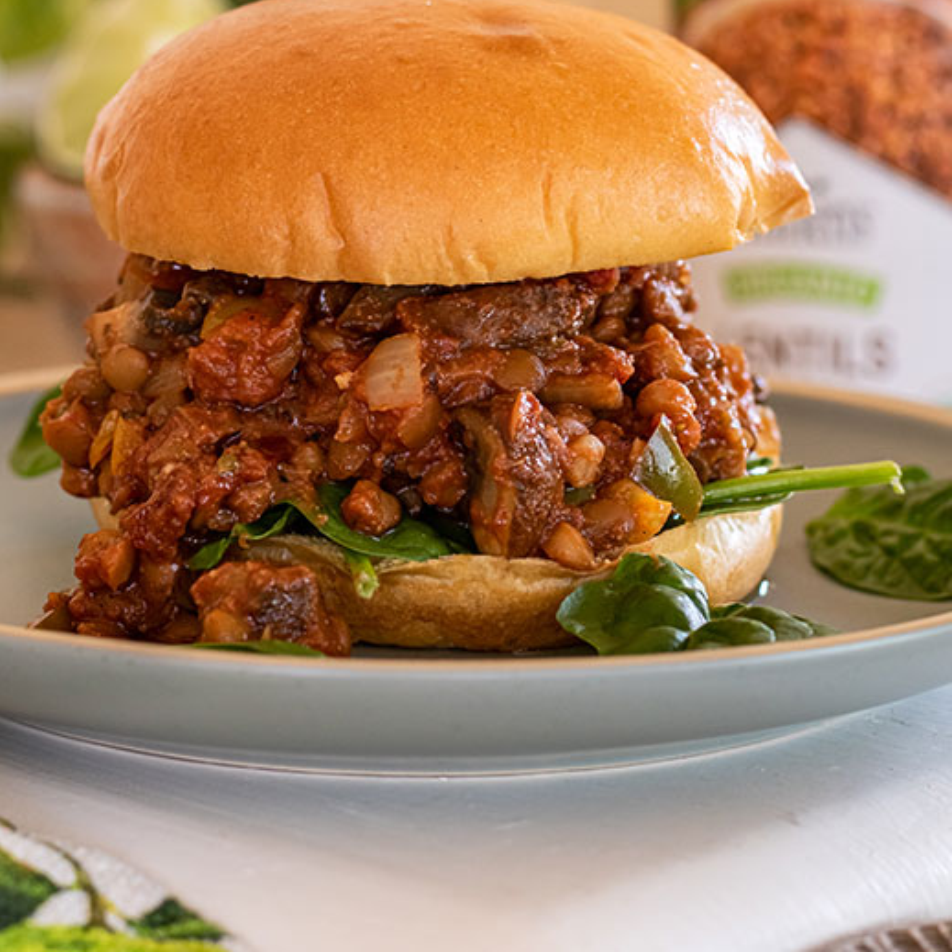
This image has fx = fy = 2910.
* **the bottom burger bun seen at <509, 587> span:** 9 centimeters.
* **the diced onion seen at <393, 373> grip opening:** 1 centimeter.
* **physical length of the lentil filling:** 10 centimeters.
* **the bottom burger bun seen at <509, 587> depth (from camera):** 39 centimeters.
